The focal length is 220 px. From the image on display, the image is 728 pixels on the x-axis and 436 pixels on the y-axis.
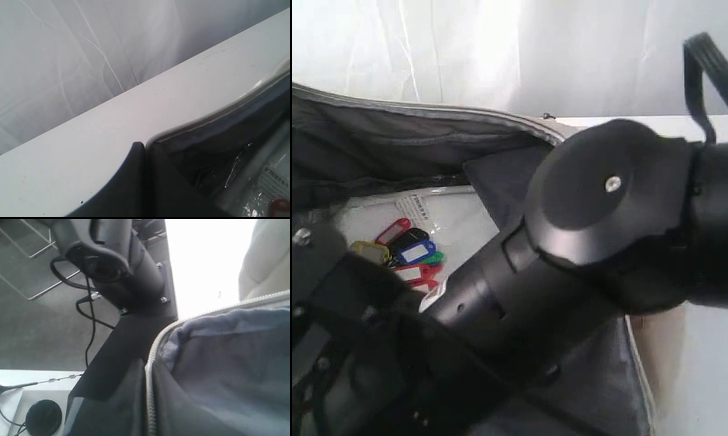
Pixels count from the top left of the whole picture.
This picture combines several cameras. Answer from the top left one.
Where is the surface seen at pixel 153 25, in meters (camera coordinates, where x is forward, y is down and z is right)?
(0.633, -0.205, 0.026)

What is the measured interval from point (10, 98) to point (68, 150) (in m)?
0.206

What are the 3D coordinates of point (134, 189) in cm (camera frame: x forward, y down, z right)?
(7.4, 3.0, -0.3)

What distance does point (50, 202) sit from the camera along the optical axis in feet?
1.398

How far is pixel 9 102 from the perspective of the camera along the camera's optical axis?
1.872 feet

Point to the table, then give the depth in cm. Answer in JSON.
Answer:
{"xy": [91, 149], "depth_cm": 49.9}

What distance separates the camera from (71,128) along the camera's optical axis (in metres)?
0.580

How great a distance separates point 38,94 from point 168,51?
1.310 ft

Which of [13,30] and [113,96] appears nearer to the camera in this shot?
[13,30]

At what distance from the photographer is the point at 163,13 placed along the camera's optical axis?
61.5 cm

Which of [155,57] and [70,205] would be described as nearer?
[70,205]

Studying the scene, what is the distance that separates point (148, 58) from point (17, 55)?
1.162 ft

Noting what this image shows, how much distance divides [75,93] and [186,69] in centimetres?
32.5

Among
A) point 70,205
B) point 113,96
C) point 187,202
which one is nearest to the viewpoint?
point 187,202

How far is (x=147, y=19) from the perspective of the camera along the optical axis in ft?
2.015

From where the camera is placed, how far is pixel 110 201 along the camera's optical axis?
0.066 metres

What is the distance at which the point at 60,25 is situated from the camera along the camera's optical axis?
526mm

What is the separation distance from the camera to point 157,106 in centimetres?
54.6
